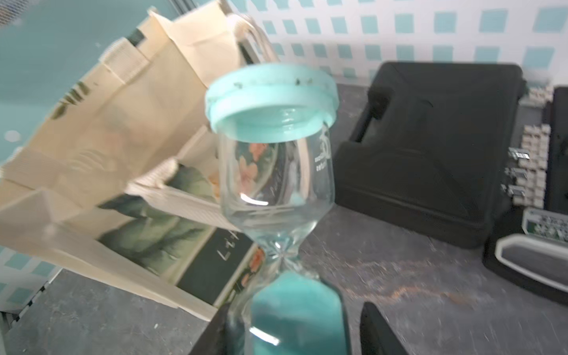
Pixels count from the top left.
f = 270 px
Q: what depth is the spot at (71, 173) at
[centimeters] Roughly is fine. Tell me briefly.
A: The spot at (71, 173) sits 29 cm from the camera.
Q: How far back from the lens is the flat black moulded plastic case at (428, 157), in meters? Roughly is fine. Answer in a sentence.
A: The flat black moulded plastic case at (428, 157) is at a depth of 0.30 m.
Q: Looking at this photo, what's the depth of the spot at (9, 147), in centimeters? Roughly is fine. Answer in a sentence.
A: Along the camera's viewing axis, the spot at (9, 147) is 53 cm out.
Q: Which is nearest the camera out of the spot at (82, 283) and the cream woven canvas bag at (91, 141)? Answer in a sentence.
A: Of the spot at (82, 283) and the cream woven canvas bag at (91, 141), nearest the camera position is the cream woven canvas bag at (91, 141).
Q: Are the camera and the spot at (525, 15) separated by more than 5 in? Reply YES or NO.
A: YES
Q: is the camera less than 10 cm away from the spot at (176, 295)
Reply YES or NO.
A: NO
